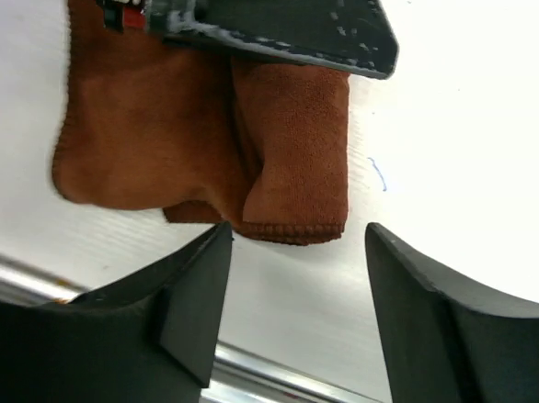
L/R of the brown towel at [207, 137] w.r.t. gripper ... left
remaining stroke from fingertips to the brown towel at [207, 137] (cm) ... 6.5
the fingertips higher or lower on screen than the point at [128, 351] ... higher
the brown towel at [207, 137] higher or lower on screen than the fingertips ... higher
